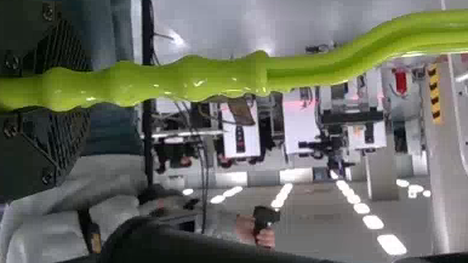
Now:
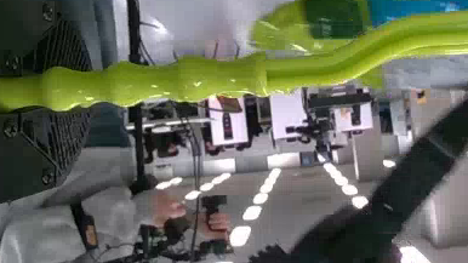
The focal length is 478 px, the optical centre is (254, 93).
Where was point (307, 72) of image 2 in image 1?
moved
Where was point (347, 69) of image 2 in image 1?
moved
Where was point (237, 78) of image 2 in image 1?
moved
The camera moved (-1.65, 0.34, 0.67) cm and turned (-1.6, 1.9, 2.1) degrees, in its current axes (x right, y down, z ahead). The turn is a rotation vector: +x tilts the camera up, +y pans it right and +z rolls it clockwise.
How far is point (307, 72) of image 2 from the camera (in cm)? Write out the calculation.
Match in image 1: it moved, so can't triangulate
Depth by eye ≈ 14.9 cm
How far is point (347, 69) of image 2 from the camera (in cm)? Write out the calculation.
Match in image 1: it moved, so can't triangulate
Depth by eye ≈ 15.9 cm
